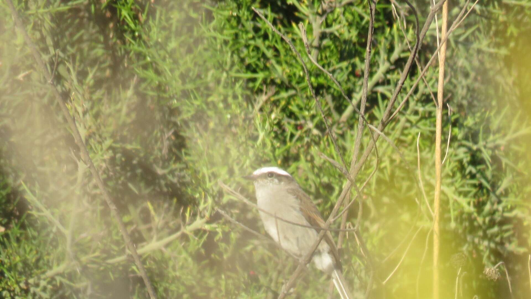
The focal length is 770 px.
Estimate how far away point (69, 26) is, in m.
0.48
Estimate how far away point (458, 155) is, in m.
0.49
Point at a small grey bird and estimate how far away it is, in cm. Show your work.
Pixel: (300, 213)
Edges: (257, 169), (350, 297)
Size in the image = sqrt((350 - 257)**2 + (297 - 169)**2) = 158 px
Physical size ~ 12.3 cm
Depth = focal length * physical size / size in the image = 770 * 12.3 / 158 = 59.9 cm
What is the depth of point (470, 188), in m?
0.48
